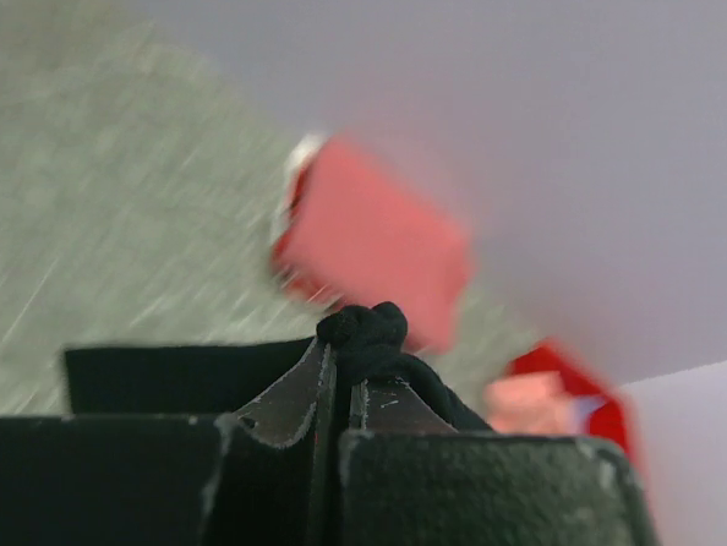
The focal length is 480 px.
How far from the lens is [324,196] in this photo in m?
0.55

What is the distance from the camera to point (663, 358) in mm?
878

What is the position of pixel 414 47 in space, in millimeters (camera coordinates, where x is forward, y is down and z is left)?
(540, -255, -58)

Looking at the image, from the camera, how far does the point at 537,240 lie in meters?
0.72

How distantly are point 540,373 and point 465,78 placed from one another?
0.43 m

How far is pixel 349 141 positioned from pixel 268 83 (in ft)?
0.41

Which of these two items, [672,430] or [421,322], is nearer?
[421,322]

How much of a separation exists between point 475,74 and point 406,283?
25.6cm

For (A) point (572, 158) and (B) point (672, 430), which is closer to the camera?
(A) point (572, 158)

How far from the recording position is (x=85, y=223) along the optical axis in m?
0.42

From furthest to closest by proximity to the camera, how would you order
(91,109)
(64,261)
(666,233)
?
(666,233) > (91,109) > (64,261)

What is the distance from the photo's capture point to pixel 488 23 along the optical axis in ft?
1.66

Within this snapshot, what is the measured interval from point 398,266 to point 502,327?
31.0cm

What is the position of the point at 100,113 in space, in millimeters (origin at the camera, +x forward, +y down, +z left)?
(471, -156, 256)

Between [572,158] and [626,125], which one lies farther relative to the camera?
[572,158]

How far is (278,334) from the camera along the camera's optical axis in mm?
510

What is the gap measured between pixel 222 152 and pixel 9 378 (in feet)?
1.02

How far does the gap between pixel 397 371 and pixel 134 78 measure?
1.725 ft

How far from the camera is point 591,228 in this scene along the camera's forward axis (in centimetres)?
68.4

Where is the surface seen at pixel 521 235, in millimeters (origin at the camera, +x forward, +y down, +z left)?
(720, -56, -240)

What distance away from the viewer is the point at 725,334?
0.80 m

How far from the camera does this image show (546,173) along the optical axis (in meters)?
0.63

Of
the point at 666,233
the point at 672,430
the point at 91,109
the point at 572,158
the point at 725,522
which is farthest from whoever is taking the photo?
the point at 672,430
